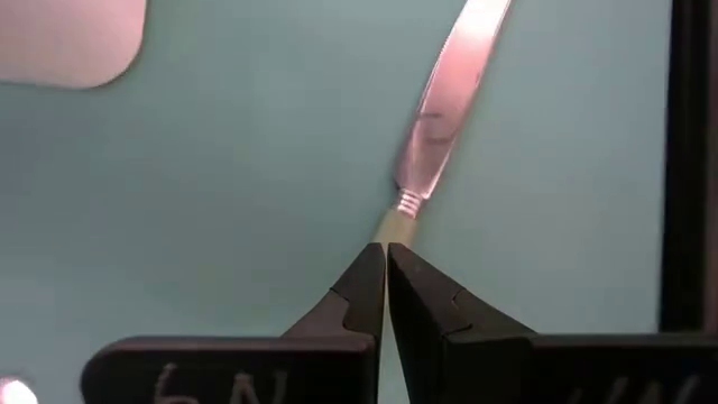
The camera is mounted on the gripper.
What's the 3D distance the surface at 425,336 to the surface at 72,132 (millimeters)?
I get 158 mm.

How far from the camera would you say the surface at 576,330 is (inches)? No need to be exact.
About 6 in.

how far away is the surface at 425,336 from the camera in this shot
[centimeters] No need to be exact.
Roughly 7 cm from the viewpoint.

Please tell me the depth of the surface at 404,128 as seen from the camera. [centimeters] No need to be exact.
It's roughly 15 cm from the lens.

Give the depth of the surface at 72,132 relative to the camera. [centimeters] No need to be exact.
Its depth is about 15 cm.

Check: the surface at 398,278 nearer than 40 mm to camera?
no

